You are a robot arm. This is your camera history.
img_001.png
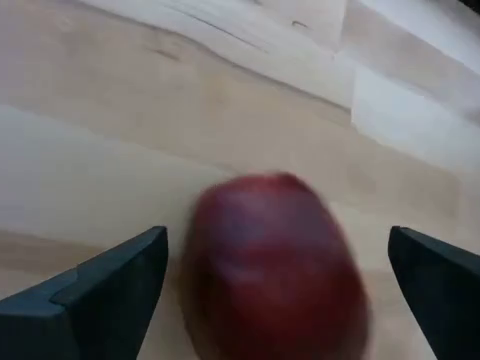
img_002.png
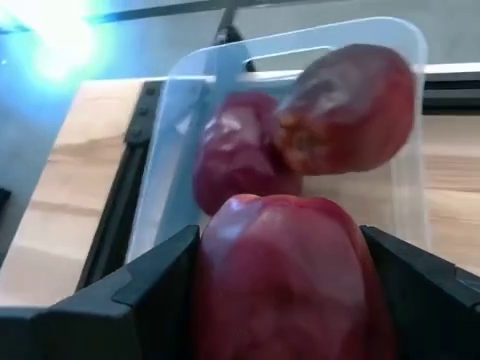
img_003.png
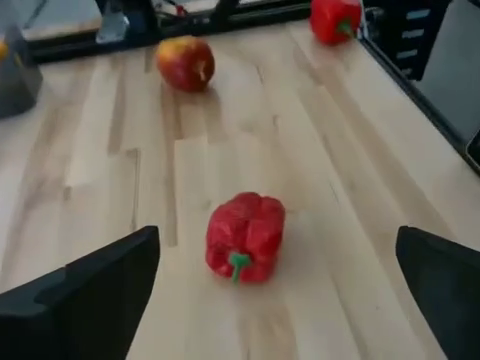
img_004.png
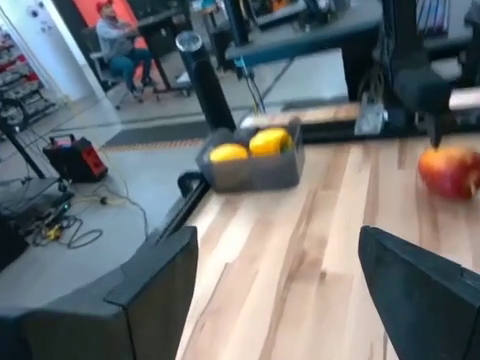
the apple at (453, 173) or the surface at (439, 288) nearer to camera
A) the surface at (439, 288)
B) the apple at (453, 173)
A
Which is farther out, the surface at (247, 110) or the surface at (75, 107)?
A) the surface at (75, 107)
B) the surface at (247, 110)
A
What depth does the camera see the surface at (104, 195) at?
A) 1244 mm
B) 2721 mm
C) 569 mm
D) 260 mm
B
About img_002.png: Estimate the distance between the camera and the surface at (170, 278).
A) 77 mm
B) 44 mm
A
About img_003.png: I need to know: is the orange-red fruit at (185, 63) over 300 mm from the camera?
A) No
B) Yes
B
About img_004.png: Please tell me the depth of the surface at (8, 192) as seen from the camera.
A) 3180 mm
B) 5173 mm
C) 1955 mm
A
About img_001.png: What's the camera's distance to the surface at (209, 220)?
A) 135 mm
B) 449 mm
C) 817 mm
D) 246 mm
A
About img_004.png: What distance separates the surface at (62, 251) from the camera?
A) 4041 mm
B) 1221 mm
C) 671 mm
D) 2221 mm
D
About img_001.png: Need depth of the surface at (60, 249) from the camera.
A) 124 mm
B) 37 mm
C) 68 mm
A
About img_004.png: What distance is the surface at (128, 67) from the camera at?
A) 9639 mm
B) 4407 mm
B
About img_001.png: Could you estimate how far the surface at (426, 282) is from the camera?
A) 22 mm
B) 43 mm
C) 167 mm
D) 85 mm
D
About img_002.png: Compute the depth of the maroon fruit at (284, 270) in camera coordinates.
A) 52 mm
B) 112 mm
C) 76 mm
C
